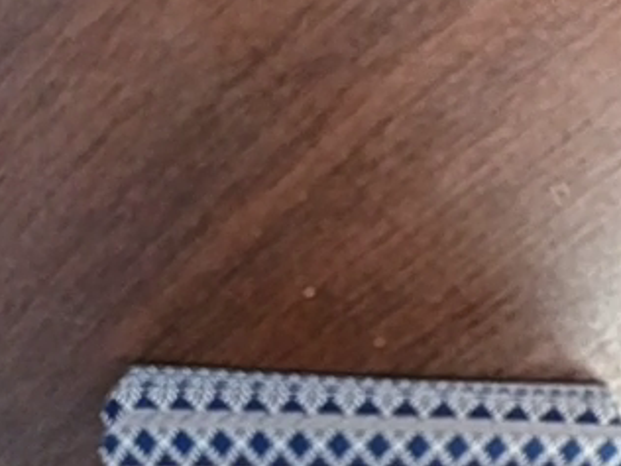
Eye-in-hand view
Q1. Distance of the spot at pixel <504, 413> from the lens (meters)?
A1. 0.071 meters.

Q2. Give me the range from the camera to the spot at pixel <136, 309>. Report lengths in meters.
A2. 0.077 meters.

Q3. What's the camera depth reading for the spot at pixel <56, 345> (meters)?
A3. 0.079 meters.

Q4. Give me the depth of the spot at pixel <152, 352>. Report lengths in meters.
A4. 0.078 meters.

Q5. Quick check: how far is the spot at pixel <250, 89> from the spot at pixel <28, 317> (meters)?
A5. 0.040 meters.

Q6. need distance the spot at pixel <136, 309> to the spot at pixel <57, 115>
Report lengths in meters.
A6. 0.025 meters.

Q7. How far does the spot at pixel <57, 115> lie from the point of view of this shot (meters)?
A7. 0.072 meters.

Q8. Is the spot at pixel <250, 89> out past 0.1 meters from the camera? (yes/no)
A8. No.

